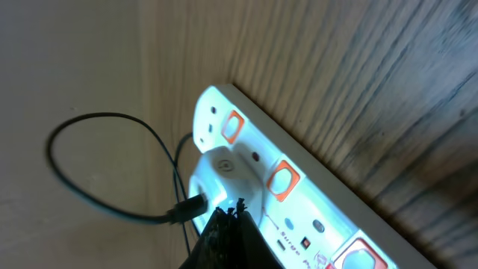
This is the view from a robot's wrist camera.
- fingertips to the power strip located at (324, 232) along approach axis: 0.02 m
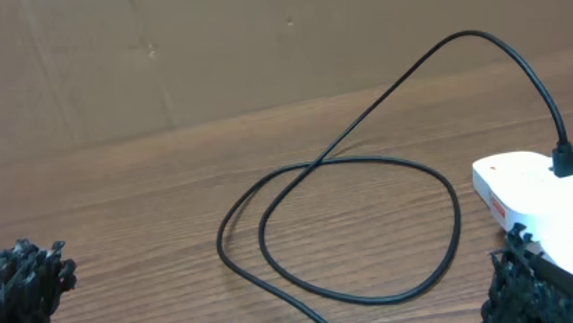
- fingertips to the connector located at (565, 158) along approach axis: 0.18 m
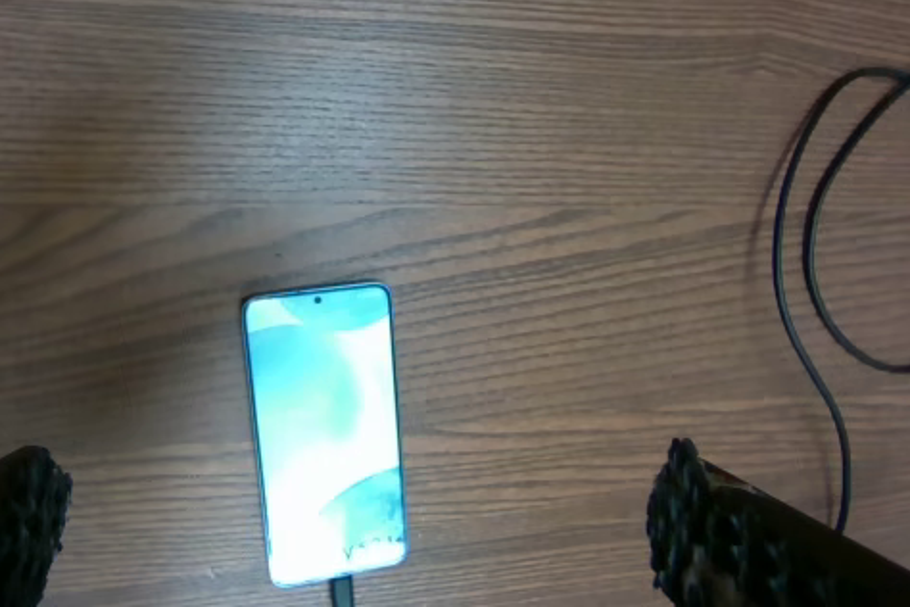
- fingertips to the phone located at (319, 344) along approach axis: 0.19 m
